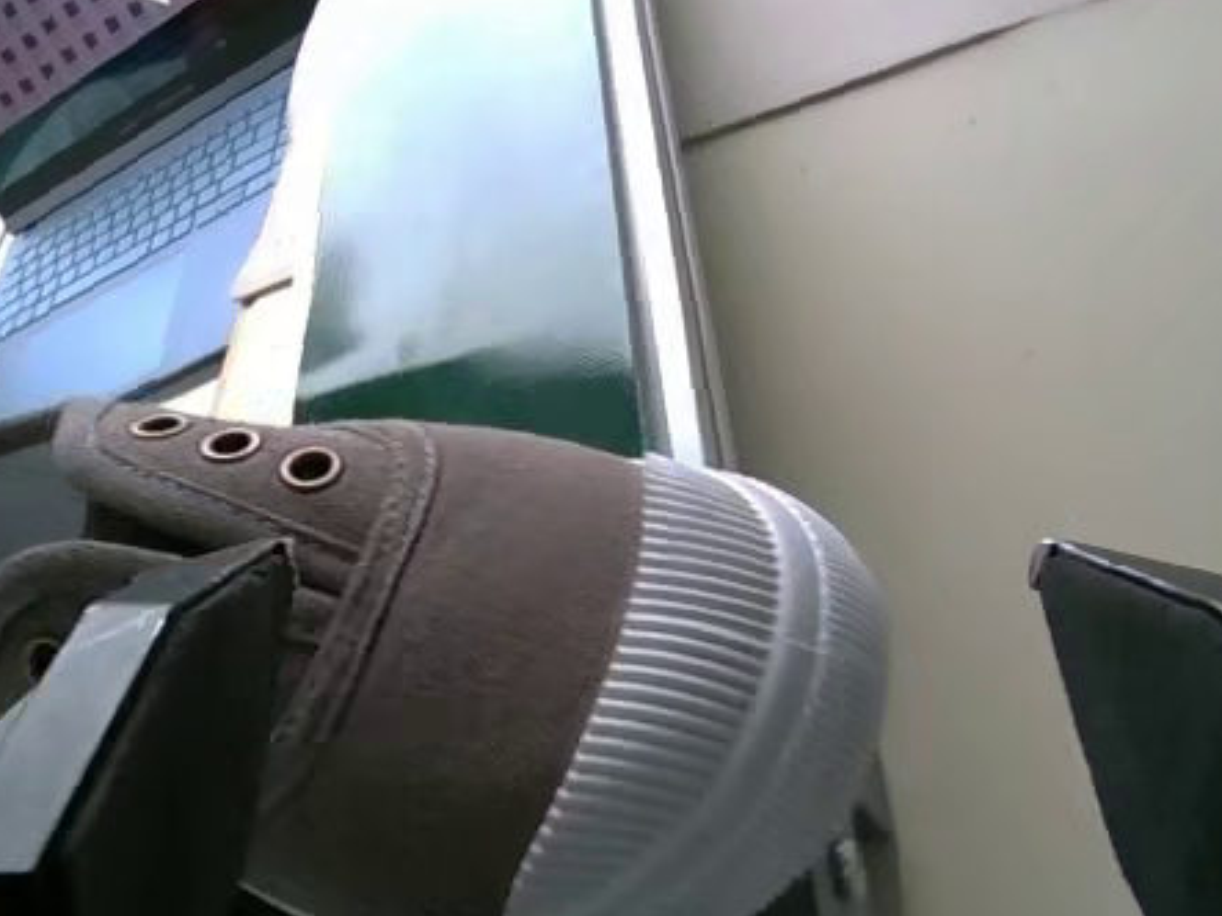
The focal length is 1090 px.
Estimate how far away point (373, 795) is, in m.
0.116
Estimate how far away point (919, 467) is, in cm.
22.3
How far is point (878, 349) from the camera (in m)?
0.244
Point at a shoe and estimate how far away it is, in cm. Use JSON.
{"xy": [583, 685], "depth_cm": 11.5}
